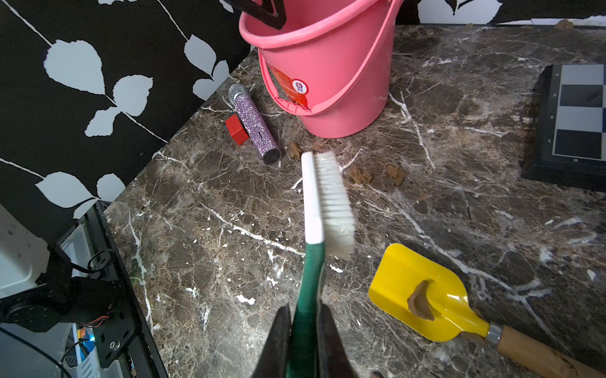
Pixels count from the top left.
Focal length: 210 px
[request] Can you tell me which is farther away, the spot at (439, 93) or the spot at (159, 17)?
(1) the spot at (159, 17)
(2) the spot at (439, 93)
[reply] (1) the spot at (159, 17)
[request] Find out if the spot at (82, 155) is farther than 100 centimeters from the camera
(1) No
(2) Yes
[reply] (1) No
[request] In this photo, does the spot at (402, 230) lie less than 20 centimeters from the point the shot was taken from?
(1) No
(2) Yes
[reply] (1) No
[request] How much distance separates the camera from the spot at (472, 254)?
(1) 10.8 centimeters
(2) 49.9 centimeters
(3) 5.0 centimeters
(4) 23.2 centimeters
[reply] (4) 23.2 centimeters
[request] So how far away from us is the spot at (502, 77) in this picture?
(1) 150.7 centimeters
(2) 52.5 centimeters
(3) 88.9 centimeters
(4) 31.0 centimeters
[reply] (4) 31.0 centimeters
